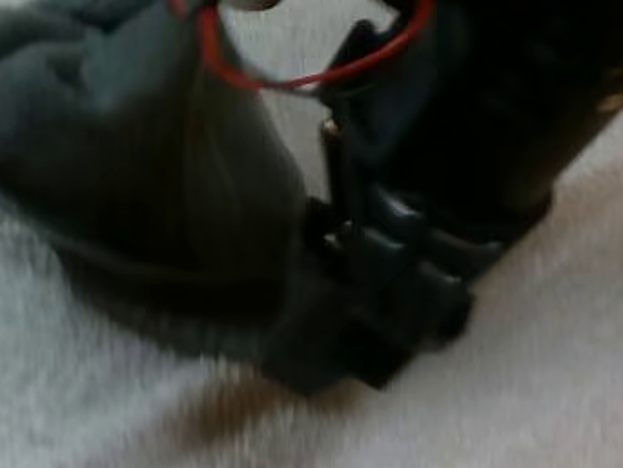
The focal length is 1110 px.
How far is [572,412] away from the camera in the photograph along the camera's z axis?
44.2cm

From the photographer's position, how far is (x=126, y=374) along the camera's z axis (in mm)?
415

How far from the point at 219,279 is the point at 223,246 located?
0.01 metres

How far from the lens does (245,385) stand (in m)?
0.42

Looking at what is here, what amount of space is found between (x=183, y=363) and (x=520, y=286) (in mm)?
148

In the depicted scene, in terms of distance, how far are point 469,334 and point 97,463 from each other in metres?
0.16

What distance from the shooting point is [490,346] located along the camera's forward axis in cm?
45.3

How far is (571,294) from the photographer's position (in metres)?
0.47

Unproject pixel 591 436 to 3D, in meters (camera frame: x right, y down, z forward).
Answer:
(0.107, 0.078, 0.438)

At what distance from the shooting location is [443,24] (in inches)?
10.75

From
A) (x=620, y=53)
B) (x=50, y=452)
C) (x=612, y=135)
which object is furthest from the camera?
(x=612, y=135)

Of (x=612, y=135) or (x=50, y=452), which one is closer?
(x=50, y=452)

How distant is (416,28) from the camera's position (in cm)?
27.8

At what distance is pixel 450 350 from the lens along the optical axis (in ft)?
1.47

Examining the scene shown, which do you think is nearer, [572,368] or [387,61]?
[387,61]

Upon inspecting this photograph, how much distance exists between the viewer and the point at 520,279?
1.557 feet

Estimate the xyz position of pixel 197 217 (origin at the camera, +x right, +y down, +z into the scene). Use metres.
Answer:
(-0.043, -0.006, 0.418)

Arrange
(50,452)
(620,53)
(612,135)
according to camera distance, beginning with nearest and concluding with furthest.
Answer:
(620,53) < (50,452) < (612,135)

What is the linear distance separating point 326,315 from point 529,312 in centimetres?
15.2

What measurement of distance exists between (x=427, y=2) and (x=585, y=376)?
0.23m

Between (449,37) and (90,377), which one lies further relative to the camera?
(90,377)

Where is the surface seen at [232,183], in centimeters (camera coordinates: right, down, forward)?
(-3.0, -1.9, 41.7)

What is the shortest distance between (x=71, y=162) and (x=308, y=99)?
145mm
